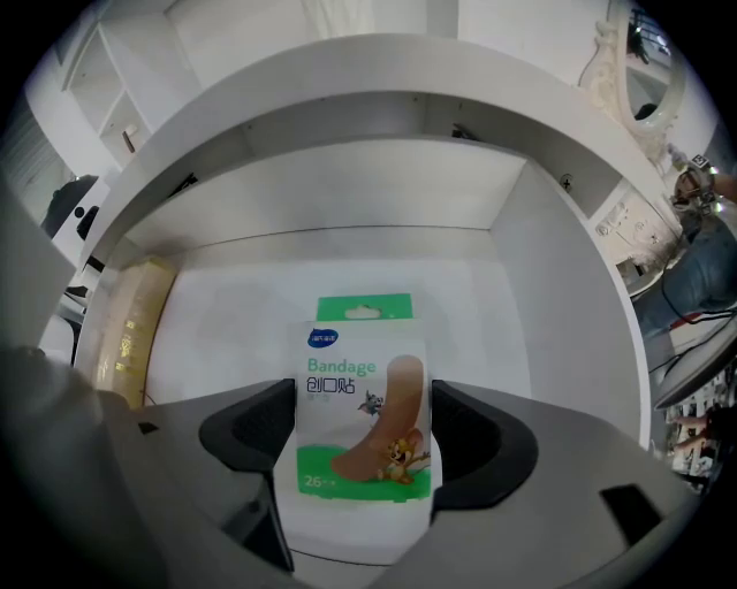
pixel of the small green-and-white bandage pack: (363, 404)
